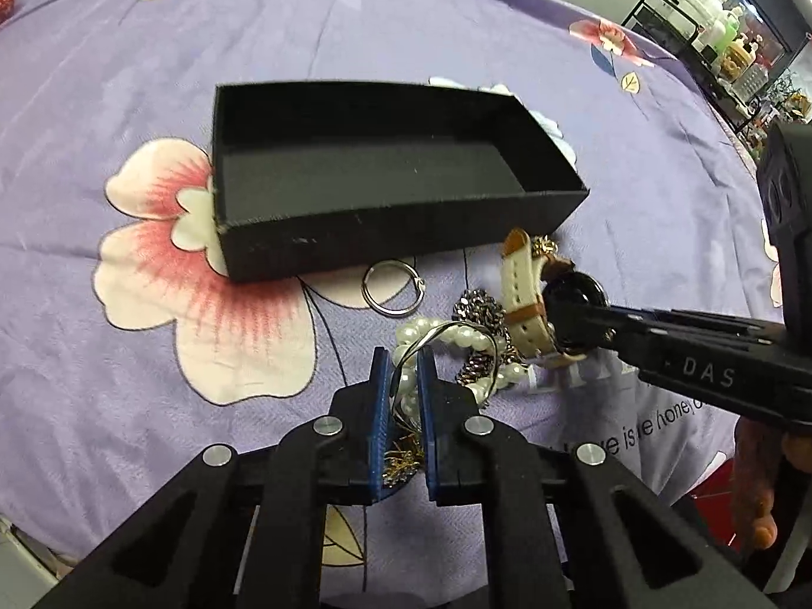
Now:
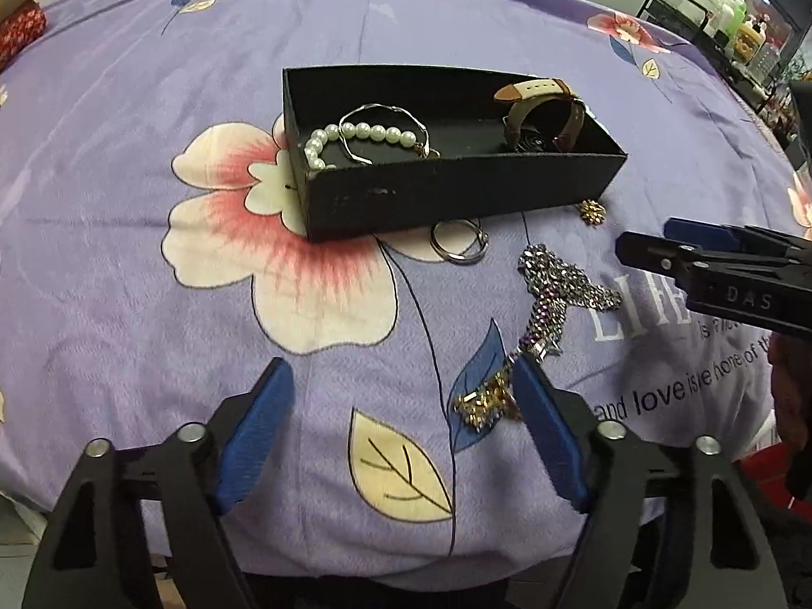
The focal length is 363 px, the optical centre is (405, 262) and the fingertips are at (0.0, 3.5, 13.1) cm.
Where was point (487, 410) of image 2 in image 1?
[401, 468]
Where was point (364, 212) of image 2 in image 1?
[284, 259]
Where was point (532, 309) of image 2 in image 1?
[463, 360]
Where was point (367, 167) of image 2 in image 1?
[281, 220]
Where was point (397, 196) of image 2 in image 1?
[319, 244]
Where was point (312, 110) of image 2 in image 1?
[244, 134]
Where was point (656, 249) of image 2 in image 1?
[602, 320]
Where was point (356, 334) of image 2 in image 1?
[273, 386]
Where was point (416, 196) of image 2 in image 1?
[341, 242]
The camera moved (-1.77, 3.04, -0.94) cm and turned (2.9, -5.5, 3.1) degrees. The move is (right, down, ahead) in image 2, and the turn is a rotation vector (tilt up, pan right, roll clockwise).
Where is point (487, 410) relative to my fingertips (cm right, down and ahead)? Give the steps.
Same point in image 1: (401, 468)
Lens distortion: too large to triangulate
Estimated depth ≈ 14.0 cm
Right of the camera ≈ 3.4 cm
Down from the camera ≈ 6.2 cm
Offset = (right, down, depth) - fingertips = (3.4, 6.2, 14.0) - (0.0, 3.5, 13.1) = (3.4, 2.7, 0.9) cm
Is that point where the fingertips would close? no
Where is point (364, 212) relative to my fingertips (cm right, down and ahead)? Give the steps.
Same point in image 1: (284, 259)
Lens distortion: small
Corrected for the turn = (284, 259) rotated by (-2.9, 5.5, -3.1) degrees = (322, 283)
Shift in y = 283 - 212 = 71 px
Pixels from centre = 283 - 262 = 21 px
Depth = (focal length * move down - pixels from centre * move ahead) / shift = (363 * 3.04 - 21 * (-0.94)) / 71 = (1103.52 - (-19.74)) / 71 = 1123.26 / 71 = 15.8 cm
Right of the camera = (x - centre x) * depth / focal length = (364 - 405) * 15.8 / 363 = -1.8 cm
Down from the camera = (y - centre y) * depth / focal length = (212 - 262) * 15.8 / 363 = -2.2 cm
Offset = (right, down, depth) - fingertips = (-1.8, -2.2, 15.8) - (0.0, 3.5, 13.1) = (-1.8, -5.7, 2.7) cm
Is that point where the fingertips would close? no
